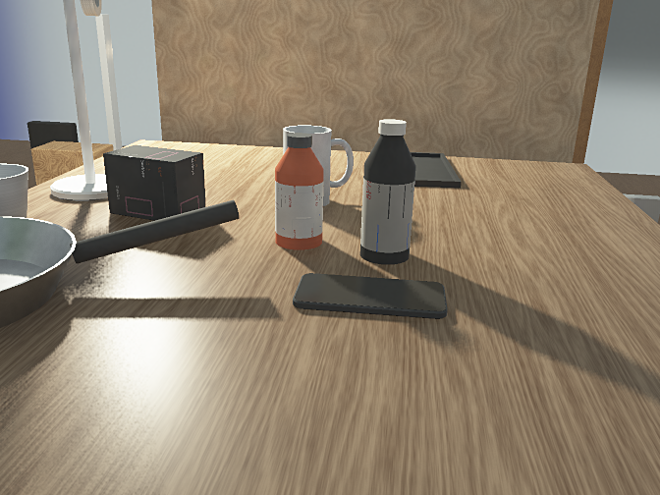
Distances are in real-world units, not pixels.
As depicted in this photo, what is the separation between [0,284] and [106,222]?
0.213 m

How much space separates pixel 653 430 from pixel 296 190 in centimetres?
43.8

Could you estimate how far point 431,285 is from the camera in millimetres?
623

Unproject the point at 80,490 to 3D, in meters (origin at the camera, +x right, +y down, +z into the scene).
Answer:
(-0.148, 0.144, 0.357)

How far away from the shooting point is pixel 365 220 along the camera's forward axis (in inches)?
27.15

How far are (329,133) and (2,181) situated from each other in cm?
42.6

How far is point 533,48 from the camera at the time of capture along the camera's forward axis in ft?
4.257

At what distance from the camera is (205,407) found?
0.435 metres

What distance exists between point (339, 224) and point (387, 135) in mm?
199

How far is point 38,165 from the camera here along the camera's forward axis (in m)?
2.544

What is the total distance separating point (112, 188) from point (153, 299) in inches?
11.55

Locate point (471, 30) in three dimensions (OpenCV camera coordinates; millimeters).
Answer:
(310, -473, 1301)

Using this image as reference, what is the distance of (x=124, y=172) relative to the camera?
811 mm

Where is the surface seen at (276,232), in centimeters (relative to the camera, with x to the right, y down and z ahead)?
(-6.6, -1.9, 74.2)

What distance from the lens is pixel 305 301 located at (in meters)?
0.582

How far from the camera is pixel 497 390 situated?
462 mm

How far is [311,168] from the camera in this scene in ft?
2.309

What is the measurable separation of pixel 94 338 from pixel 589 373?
1.375ft
